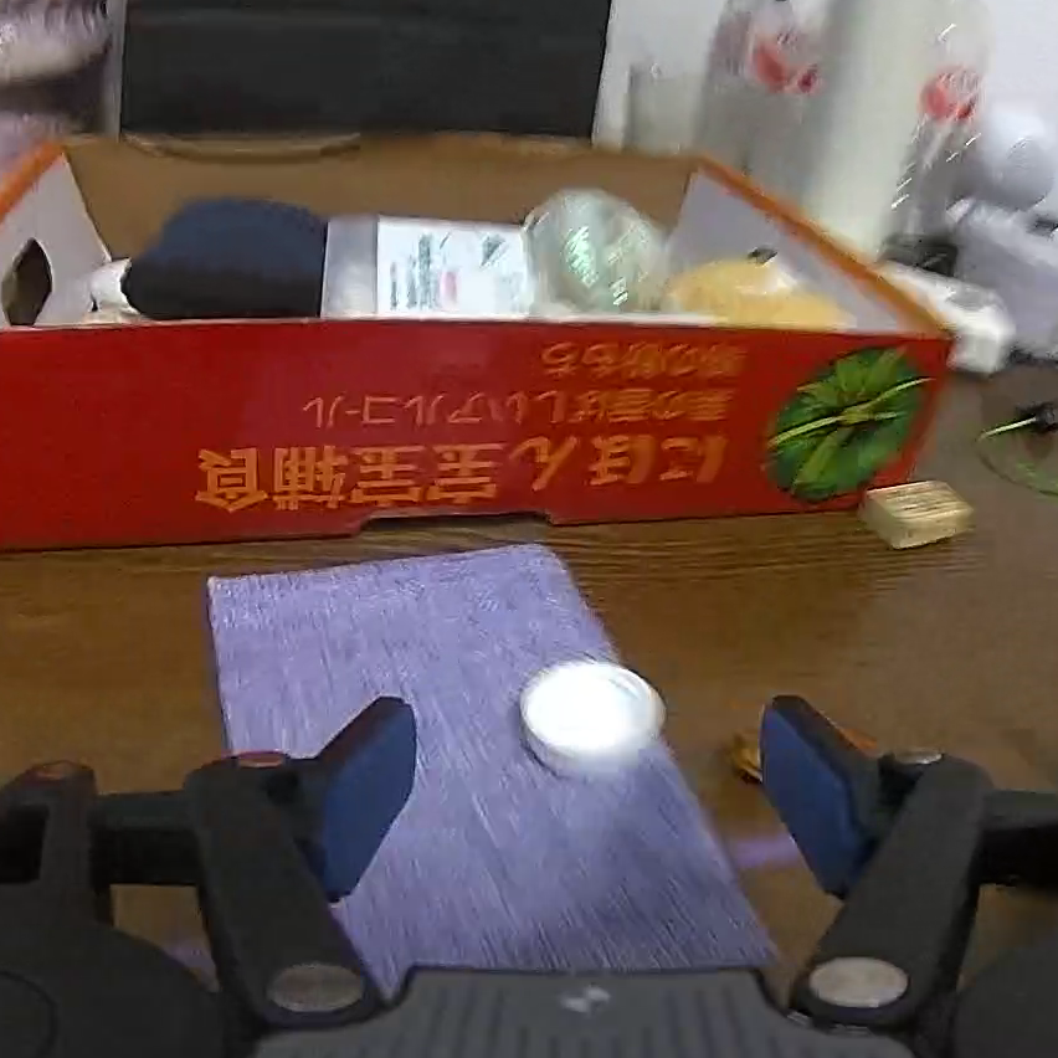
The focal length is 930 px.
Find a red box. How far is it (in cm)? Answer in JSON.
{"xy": [414, 452], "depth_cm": 25.7}
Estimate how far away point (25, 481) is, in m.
0.223
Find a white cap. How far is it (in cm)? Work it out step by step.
Location: (594, 713)
Endpoints: (517, 706), (662, 729)
Size in the image = √((662 - 517)² + (729 - 706)²) = 147 px
Real size ≈ 3.4 cm
Depth = focal length · real size / size in the image = 930 · 3.4 / 147 = 21.5 cm
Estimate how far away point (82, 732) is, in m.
0.191
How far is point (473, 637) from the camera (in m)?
0.236
